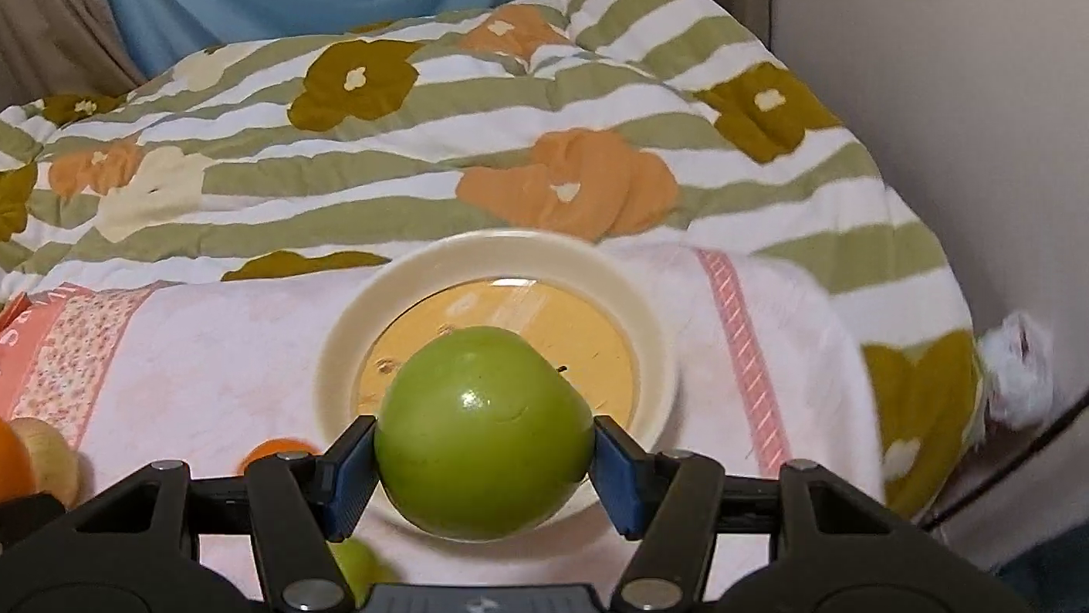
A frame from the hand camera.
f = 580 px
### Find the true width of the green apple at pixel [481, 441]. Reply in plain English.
Close to 4.8 cm.

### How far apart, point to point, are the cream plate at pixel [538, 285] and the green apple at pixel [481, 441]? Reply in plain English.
They're about 25.9 cm apart.

